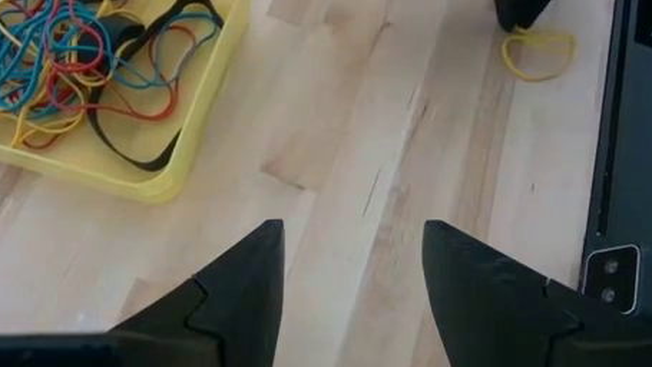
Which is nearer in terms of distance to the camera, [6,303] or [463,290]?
[463,290]

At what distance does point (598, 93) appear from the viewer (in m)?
0.376

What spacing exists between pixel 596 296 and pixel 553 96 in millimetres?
157

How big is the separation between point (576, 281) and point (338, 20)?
259mm

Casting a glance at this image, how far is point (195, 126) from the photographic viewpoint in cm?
29.2

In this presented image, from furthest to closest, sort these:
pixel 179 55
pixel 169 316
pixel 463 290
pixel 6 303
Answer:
pixel 179 55 → pixel 6 303 → pixel 463 290 → pixel 169 316

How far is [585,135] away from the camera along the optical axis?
362 mm

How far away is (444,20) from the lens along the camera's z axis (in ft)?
1.244

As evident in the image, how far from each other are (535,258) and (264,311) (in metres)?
0.292

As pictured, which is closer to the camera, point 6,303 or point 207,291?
point 207,291

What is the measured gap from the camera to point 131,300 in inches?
11.14

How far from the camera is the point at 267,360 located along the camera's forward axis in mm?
88

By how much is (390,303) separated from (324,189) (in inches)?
3.38

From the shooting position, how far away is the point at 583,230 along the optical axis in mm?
338

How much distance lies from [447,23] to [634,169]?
0.597 ft

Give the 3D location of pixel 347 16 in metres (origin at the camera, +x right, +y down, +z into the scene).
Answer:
(0.017, -0.135, 0.368)

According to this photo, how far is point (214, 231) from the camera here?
11.92 inches

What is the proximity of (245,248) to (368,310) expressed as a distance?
228 millimetres

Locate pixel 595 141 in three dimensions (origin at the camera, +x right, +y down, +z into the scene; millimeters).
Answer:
(208, -33, 362)

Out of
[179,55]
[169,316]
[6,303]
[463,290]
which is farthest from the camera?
[179,55]

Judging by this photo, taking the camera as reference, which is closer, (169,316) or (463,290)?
(169,316)

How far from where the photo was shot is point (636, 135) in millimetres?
366

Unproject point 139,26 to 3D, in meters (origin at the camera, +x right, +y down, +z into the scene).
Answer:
(-0.134, -0.112, 0.322)
